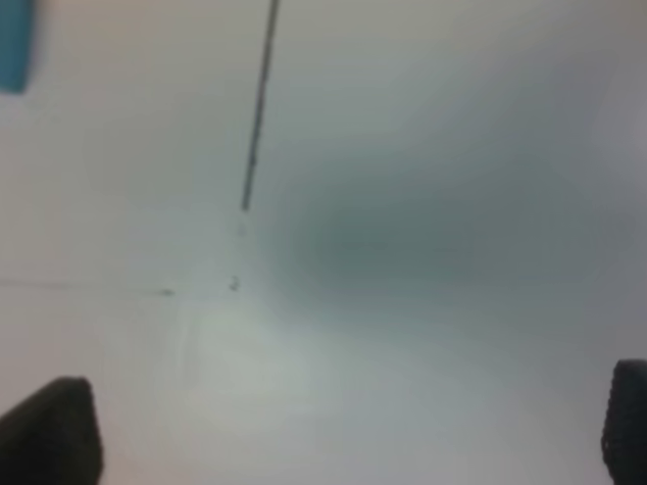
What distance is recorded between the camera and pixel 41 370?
0.267 m

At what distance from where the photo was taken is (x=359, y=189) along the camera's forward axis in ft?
0.837

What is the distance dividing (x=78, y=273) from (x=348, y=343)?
0.120 m

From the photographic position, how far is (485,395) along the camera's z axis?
25.3 cm

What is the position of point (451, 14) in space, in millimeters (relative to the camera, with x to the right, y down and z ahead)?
(52, -92, 251)

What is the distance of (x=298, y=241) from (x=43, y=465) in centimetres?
16.6

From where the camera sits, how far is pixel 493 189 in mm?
251

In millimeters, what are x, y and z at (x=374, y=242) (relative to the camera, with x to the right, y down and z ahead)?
(21, 0, 255)

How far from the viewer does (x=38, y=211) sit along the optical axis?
266 millimetres

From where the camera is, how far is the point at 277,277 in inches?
10.18

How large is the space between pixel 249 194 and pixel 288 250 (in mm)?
29

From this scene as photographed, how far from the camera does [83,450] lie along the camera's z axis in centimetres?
11.3

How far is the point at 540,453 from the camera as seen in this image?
0.251m

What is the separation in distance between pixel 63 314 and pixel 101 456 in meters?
0.159

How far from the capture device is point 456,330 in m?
0.253

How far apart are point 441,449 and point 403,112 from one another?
0.139 m

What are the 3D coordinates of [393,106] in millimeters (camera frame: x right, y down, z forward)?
(29, -56, 254)

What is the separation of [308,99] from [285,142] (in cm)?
2.0
